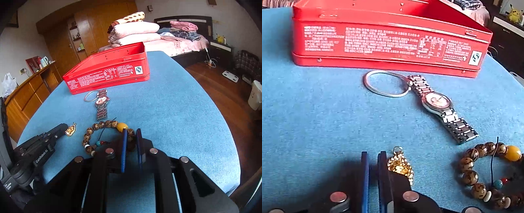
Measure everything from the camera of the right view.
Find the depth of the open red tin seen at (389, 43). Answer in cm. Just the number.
21.5
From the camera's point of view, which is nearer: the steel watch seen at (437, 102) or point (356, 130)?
point (356, 130)
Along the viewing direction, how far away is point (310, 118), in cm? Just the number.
15.2
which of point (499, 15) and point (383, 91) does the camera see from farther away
point (499, 15)
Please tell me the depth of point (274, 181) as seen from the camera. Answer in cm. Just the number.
10.3
